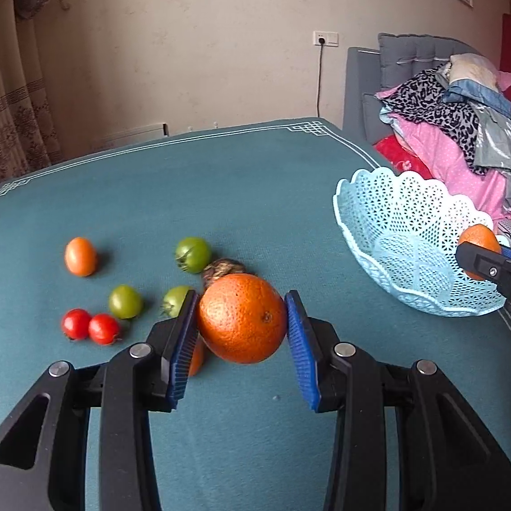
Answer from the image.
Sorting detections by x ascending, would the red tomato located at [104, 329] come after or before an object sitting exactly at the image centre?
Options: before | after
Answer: before
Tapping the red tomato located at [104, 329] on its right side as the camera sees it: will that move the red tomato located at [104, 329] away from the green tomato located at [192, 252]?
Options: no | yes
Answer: yes
